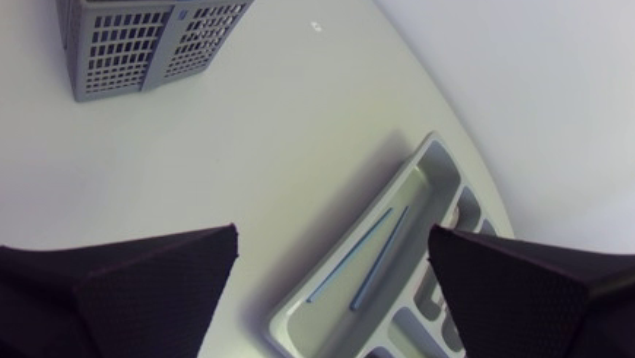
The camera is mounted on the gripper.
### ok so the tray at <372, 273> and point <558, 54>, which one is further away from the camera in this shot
point <558, 54>

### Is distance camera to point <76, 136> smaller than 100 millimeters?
no

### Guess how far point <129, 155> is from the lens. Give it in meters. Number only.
0.245

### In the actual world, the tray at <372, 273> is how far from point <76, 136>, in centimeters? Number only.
32.2

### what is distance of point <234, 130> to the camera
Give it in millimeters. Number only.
319

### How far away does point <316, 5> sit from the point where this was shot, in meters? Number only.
0.500

